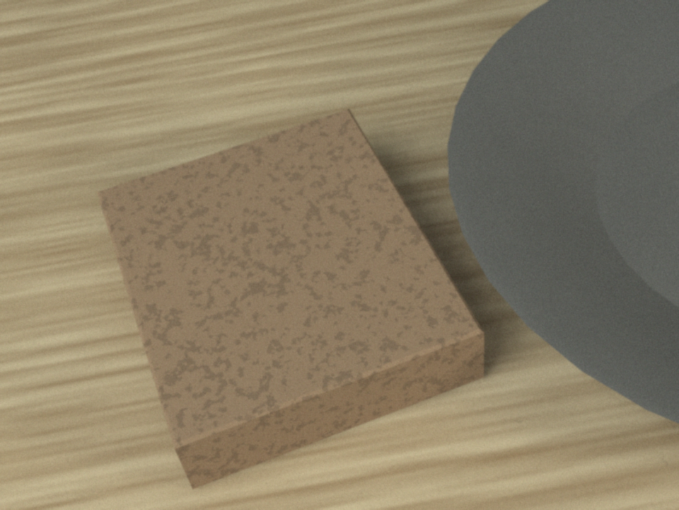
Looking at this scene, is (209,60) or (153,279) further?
(209,60)

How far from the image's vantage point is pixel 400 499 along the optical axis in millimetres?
232

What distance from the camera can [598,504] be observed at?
0.226 metres

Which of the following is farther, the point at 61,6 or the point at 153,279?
the point at 61,6

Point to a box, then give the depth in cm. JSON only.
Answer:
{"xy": [285, 295], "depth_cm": 24.9}

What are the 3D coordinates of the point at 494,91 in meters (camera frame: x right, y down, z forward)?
(0.045, -0.048, 0.294)

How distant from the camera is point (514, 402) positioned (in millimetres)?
245

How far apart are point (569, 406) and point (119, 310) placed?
123 millimetres

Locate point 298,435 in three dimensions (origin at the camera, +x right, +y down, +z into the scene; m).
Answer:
(-0.010, 0.043, 0.238)

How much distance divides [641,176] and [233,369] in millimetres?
130

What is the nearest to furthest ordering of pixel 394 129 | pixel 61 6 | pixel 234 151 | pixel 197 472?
pixel 197 472, pixel 234 151, pixel 394 129, pixel 61 6

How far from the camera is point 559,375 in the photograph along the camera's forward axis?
24.9 centimetres

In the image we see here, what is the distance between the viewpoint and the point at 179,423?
227 mm

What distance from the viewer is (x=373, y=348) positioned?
0.772 feet

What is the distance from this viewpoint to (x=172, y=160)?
0.316 metres

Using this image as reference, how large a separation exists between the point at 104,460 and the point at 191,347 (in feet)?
0.119

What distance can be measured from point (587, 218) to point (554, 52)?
0.061 m

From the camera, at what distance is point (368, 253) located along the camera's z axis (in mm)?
255
